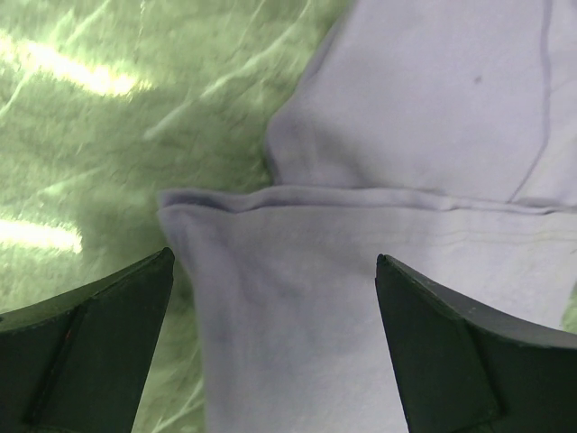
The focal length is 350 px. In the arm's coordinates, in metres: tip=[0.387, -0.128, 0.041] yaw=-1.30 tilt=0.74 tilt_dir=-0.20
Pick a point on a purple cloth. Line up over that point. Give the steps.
Purple cloth: pixel (431, 108)
Spot straight below the gripper: (258, 246)
Error right in the picture: about 0.098 m
Error up in the picture: about 0.066 m
Picture right, in the arm's axes = (cos(yaw), sin(yaw)) = (cos(-1.30), sin(-1.30)) = (0.267, -0.964)
Picture up, in the arm's axes = (-sin(yaw), cos(yaw)) = (0.964, 0.267)
Move = error right * picture right + error up * picture up = 0.098 * (0.267, -0.964) + 0.066 * (0.964, 0.267) = (0.090, -0.077) m
New position = tip + move = (0.387, -0.128) + (0.090, -0.077) = (0.477, -0.205) m
Distance to move = sqrt(0.090^2 + (-0.077)^2) = 0.118 m
Lined up before moving (within 0.02 m)? 0.118 >= 0.02, so no
